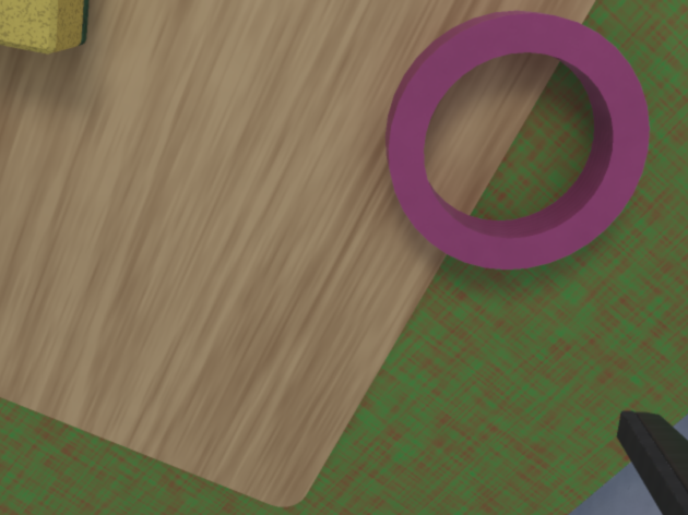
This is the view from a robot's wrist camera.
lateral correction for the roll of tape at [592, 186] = right
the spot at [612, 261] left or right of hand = right
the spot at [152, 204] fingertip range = 0.24 m
